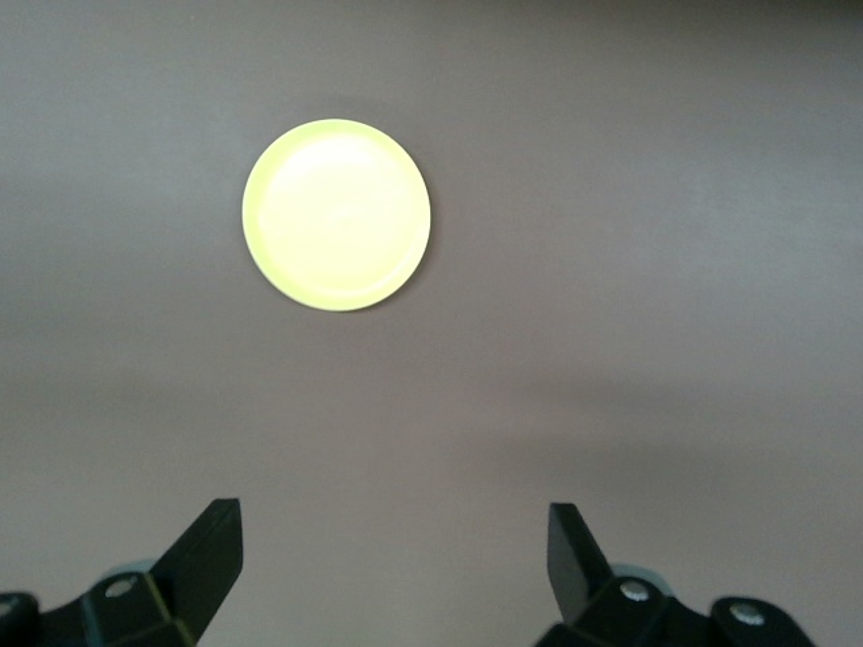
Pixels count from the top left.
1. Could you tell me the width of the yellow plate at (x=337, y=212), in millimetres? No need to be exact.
About 185 millimeters
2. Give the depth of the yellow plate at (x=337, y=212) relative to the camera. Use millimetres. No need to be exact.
About 527 millimeters
